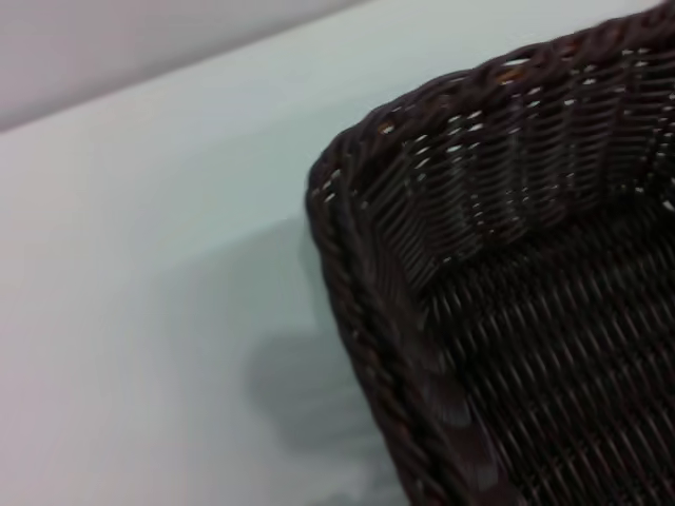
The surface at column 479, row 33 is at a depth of 39 centimetres.
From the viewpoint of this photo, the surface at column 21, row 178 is 37 centimetres away.
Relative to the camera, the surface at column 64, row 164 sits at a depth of 37 centimetres.
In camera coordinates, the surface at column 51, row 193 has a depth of 36 centimetres.
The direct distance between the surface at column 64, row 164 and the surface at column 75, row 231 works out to 5 centimetres.
